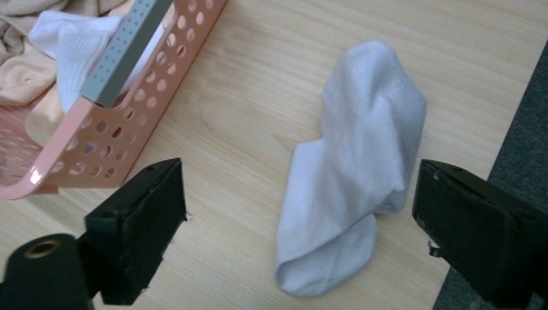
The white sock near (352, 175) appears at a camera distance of 150 mm.
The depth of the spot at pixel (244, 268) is 201 mm.
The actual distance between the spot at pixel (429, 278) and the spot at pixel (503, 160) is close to 796 mm.
